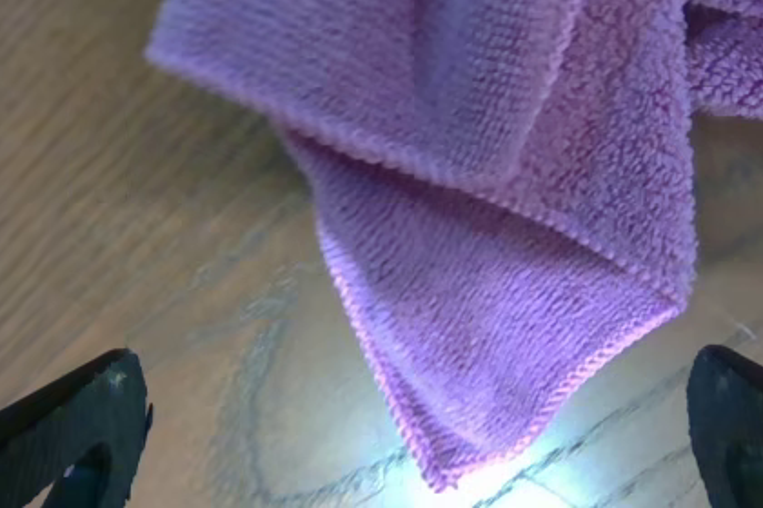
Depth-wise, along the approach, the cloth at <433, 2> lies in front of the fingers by 0.027 m.
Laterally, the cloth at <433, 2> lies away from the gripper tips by 0.004 m right.
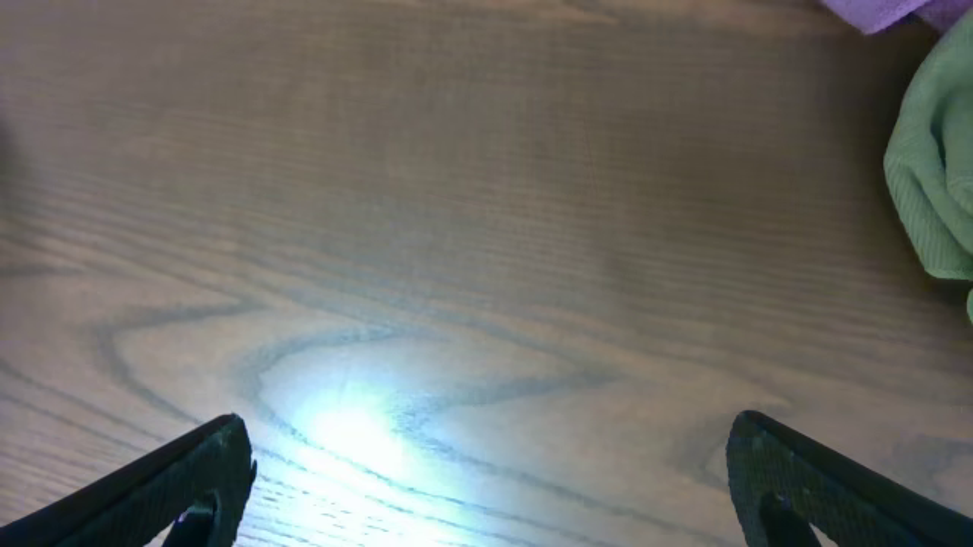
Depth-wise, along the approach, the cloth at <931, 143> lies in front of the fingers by 0.145 m.
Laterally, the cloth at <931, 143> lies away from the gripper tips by 0.193 m right.
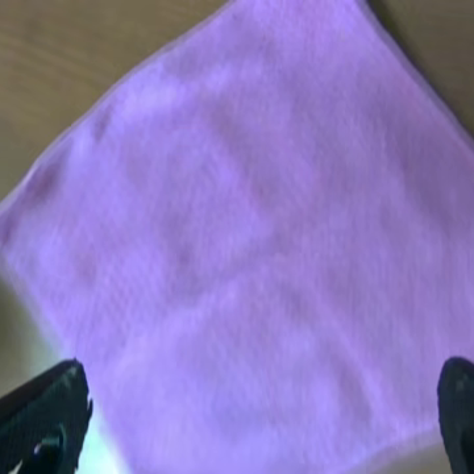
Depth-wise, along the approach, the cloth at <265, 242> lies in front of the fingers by 0.183 m.
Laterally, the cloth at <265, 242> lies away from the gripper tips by 0.004 m right.
